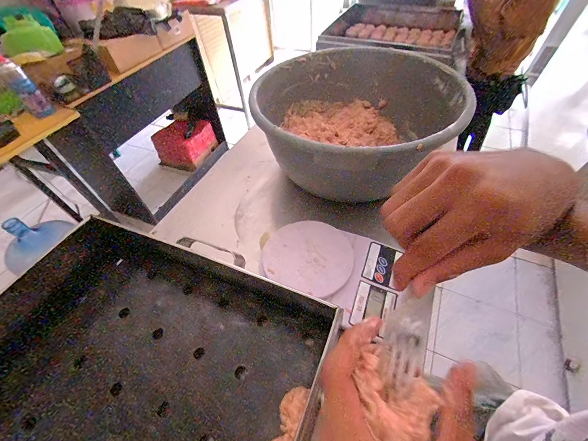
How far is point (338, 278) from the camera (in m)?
0.388
